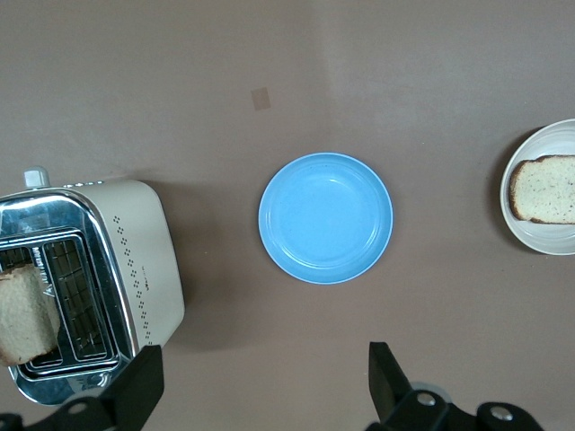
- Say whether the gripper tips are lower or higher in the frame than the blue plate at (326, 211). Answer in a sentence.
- The gripper tips are lower in the frame.
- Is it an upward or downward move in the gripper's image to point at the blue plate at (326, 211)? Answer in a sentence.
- It has to go up to point at the blue plate.
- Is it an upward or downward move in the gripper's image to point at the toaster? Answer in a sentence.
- It has to go up to point at the toaster.
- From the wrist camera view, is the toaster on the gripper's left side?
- yes
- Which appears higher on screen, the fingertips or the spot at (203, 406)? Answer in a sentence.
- In the image, the fingertips appear higher than the spot at (203, 406).
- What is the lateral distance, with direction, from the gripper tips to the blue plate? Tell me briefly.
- Around 64 mm to the right.
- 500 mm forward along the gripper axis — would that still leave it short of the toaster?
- no
